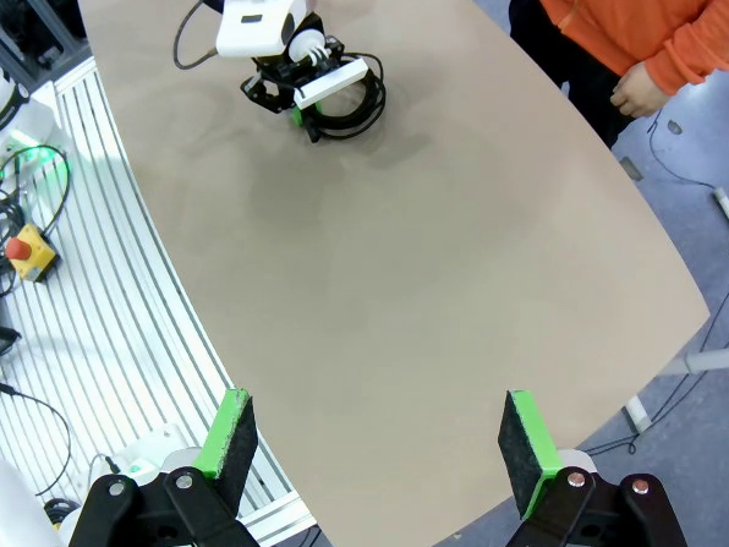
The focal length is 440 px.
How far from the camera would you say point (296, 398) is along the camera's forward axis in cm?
48.6

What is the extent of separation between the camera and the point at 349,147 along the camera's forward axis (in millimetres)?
561

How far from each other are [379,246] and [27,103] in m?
0.770

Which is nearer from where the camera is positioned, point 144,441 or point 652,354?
point 652,354

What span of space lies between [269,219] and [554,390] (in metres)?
0.405

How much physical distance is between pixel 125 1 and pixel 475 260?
798 mm

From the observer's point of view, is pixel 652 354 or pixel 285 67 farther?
pixel 652 354

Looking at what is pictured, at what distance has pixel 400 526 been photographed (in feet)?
1.473

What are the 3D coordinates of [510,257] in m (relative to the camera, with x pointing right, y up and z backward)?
(0.179, 0.020, -0.524)

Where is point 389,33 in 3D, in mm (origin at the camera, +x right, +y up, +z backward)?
(38, 367, -611)

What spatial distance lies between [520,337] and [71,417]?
2.358 ft

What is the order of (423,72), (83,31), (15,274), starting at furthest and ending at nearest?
(83,31) > (15,274) > (423,72)

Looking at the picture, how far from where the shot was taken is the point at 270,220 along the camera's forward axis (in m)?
0.538

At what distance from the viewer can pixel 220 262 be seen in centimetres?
52.6

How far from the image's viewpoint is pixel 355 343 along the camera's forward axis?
501 millimetres

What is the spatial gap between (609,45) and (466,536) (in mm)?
1428

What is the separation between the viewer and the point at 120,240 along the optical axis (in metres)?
0.688

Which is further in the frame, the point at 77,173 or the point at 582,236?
the point at 77,173

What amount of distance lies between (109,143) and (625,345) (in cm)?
92.8

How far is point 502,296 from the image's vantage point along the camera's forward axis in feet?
1.681

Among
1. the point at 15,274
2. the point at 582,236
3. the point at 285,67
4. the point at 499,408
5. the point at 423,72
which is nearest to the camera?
the point at 285,67

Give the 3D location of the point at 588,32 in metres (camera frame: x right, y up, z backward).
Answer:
(0.418, 0.454, -0.669)

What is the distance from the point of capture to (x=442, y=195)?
544mm
